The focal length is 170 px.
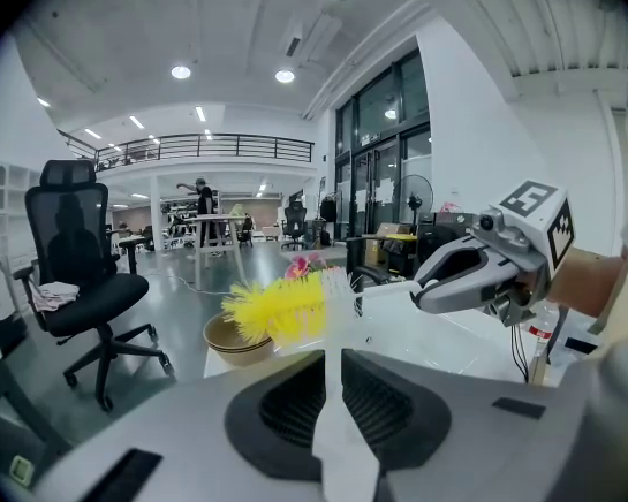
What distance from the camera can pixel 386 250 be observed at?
2.290 m

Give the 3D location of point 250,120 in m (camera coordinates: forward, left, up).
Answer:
(4.507, 1.934, 3.919)

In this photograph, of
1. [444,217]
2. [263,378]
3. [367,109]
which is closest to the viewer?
[263,378]

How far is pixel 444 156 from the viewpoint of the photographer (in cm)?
195.2

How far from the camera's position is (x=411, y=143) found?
9.279 feet

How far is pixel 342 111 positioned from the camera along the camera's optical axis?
4.680 metres

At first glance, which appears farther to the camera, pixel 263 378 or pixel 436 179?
pixel 436 179

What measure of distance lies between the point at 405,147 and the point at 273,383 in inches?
159.44

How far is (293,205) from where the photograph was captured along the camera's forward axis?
4.141m

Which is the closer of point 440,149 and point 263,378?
point 263,378

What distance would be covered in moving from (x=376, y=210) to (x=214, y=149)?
4735 millimetres

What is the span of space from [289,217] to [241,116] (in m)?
3.557

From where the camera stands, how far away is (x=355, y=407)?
7.6 cm

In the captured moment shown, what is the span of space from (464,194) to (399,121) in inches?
88.31

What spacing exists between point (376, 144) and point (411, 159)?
1109mm

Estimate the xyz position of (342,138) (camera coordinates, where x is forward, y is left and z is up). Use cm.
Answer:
(486.1, -82.4, 347.0)

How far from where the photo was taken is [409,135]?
2824 millimetres

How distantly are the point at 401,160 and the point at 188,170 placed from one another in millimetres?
5341

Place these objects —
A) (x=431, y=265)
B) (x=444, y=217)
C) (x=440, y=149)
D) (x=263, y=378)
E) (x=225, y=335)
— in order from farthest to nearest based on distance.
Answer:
(x=440, y=149)
(x=444, y=217)
(x=225, y=335)
(x=431, y=265)
(x=263, y=378)

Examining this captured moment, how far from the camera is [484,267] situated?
0.405 ft

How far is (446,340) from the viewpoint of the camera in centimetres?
29.4

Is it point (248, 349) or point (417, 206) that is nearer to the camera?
point (248, 349)

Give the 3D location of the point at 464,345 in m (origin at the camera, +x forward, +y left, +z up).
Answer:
(0.255, -0.314, -0.196)
